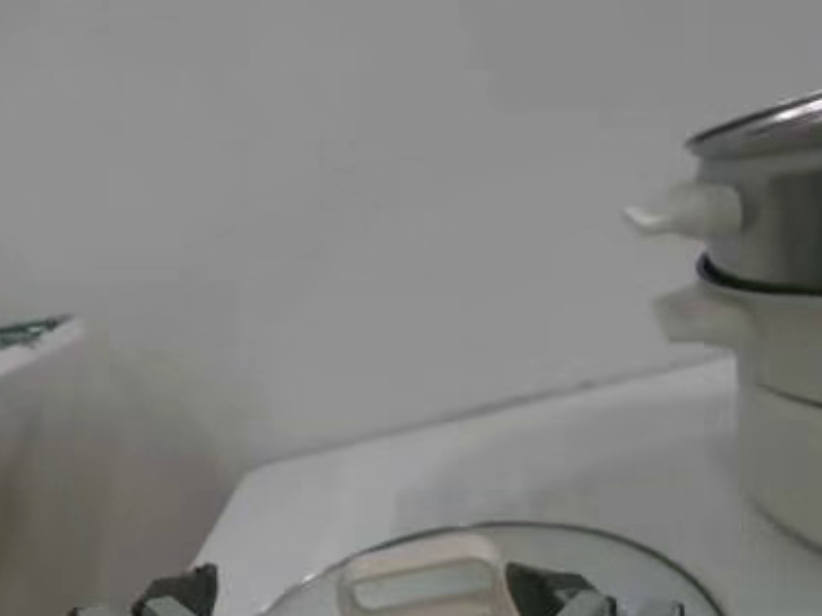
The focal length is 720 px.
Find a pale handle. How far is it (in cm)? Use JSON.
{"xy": [696, 210], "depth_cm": 35.6}
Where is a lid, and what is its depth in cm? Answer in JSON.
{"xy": [628, 571], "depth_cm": 41.0}
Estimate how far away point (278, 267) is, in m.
0.723
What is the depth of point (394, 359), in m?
0.734
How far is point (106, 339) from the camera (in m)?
0.775
